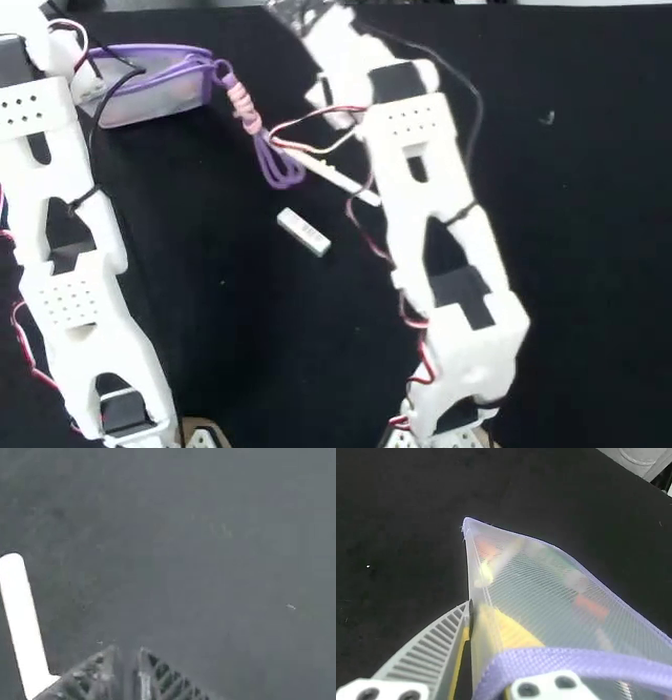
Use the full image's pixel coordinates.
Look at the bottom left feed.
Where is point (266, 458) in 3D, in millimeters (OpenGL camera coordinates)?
(62, 74, -297)

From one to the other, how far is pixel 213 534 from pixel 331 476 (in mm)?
97

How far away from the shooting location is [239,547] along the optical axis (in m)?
0.28

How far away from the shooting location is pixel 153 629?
0.838 ft

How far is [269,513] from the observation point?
29.1 cm

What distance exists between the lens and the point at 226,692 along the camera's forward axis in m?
0.26

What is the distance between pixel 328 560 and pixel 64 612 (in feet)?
0.56

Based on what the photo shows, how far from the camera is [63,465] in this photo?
25.6 cm

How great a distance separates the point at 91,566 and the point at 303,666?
0.466 feet

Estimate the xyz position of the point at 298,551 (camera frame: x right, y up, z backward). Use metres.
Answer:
(0.083, 0.014, -0.292)

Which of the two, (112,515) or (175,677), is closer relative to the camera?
(175,677)

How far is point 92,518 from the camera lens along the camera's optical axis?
0.840 ft

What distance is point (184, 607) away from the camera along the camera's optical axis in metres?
0.26

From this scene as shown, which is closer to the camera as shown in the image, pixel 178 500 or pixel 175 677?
pixel 175 677

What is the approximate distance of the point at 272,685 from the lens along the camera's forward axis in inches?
10.65

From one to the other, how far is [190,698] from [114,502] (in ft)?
0.56

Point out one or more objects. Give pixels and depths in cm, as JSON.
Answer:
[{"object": "white stick", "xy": [24, 625], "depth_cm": 23.6}]
